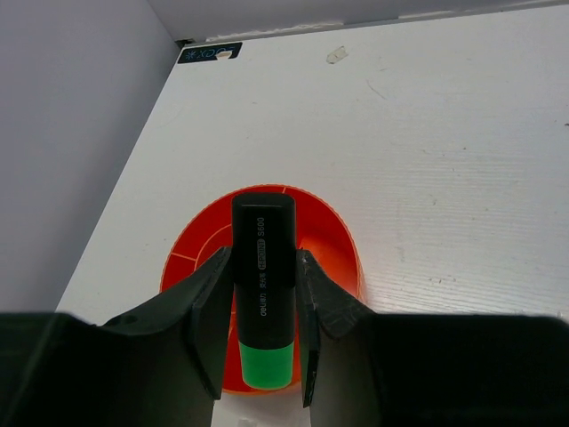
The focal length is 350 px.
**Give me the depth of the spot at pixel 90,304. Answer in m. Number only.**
0.396

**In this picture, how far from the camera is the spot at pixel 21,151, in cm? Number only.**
39.8

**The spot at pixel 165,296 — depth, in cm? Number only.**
9.2

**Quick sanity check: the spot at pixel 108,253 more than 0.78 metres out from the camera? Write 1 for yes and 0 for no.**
0

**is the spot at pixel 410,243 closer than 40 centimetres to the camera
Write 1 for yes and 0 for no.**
1

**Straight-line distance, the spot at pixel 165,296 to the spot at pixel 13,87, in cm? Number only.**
42.9

